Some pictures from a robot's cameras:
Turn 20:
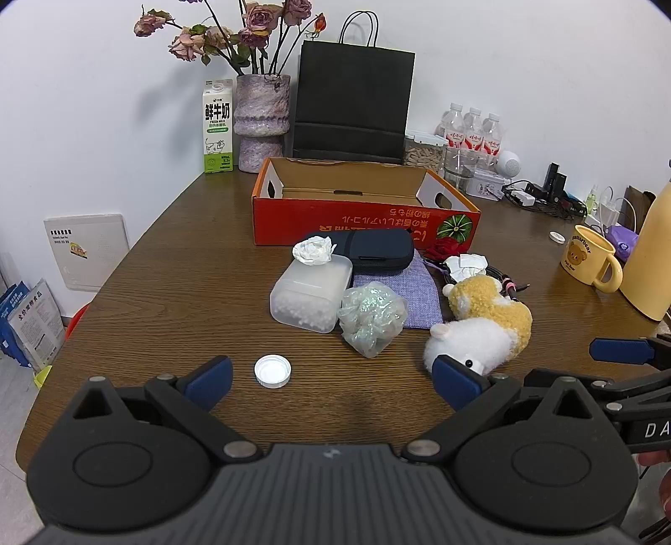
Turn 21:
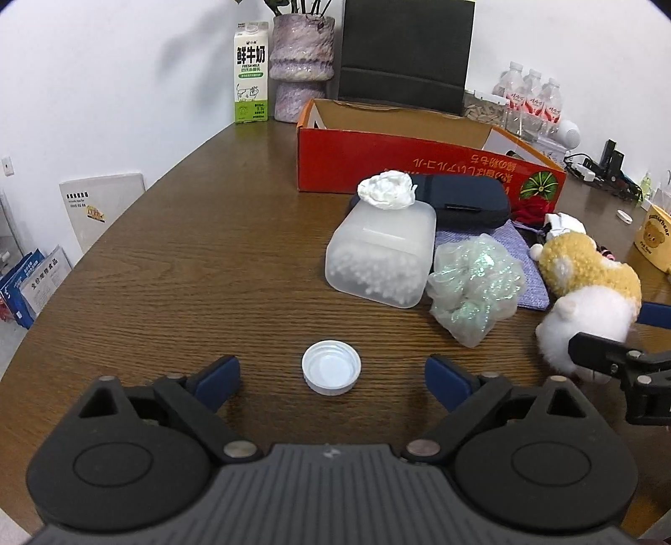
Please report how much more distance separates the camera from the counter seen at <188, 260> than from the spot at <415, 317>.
3.2 cm
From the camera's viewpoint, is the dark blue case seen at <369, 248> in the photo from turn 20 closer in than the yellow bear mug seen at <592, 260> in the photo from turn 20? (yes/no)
yes
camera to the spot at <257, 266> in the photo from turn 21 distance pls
23.1 cm
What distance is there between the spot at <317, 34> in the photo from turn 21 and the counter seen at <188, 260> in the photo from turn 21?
52.3 cm
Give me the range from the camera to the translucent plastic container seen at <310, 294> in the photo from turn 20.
28.5 cm
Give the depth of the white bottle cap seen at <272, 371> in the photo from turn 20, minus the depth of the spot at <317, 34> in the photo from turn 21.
-21.6 cm
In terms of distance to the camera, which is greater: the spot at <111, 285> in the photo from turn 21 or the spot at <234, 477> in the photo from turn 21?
the spot at <111, 285> in the photo from turn 21
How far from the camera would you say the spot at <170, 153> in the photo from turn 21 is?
75.0 cm
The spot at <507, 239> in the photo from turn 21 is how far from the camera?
24.7 cm
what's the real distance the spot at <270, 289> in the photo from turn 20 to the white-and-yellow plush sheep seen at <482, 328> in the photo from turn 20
22.9 cm
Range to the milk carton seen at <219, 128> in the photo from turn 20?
65.1 cm
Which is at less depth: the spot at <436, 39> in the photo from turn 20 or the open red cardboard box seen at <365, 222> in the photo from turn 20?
the open red cardboard box seen at <365, 222> in the photo from turn 20
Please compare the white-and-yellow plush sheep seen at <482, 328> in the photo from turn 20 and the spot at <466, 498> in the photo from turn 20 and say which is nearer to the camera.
the spot at <466, 498> in the photo from turn 20
